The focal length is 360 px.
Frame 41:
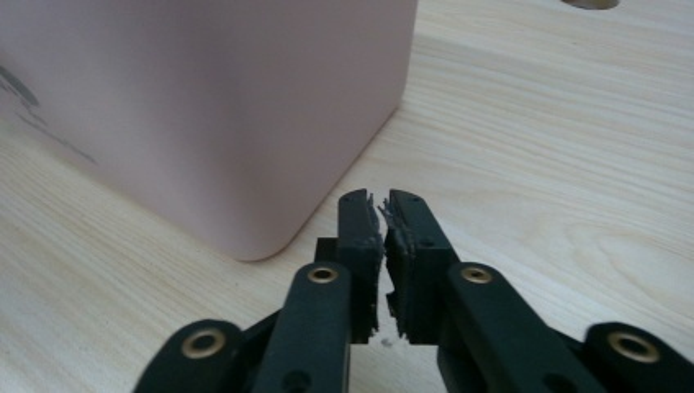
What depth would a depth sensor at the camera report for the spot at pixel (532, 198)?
17.2 cm
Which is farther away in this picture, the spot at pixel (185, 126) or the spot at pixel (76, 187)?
the spot at pixel (76, 187)
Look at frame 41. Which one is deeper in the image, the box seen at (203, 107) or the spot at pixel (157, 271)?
the spot at pixel (157, 271)
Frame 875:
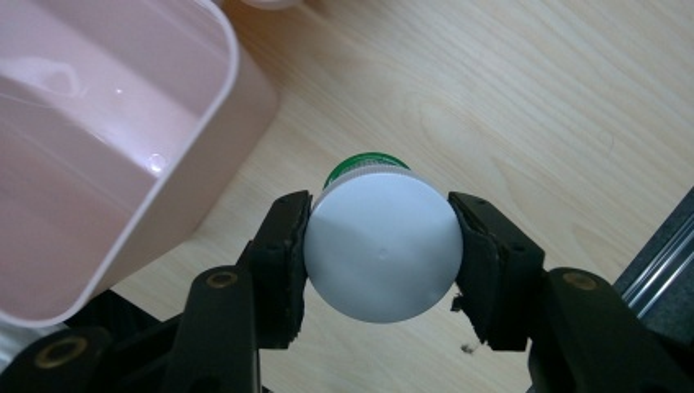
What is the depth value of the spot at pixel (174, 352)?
5.1 cm
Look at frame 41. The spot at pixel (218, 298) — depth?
14.4 cm
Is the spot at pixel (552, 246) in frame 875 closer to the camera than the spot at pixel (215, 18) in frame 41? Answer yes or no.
no
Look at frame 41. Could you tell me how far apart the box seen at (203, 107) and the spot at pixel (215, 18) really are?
3.2 cm
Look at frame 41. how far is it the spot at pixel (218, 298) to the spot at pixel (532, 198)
15.0 cm
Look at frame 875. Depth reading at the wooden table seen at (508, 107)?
26.9 cm
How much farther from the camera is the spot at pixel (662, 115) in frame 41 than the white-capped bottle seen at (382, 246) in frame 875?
12.1 cm
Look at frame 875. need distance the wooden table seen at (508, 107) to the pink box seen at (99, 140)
31.1 cm
